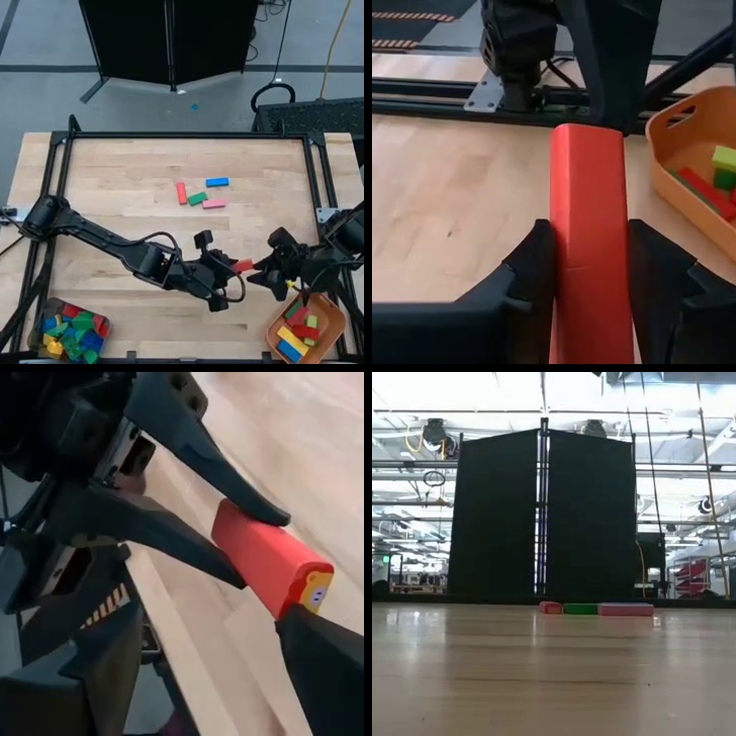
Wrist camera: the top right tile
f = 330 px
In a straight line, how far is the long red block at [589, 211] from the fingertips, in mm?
15
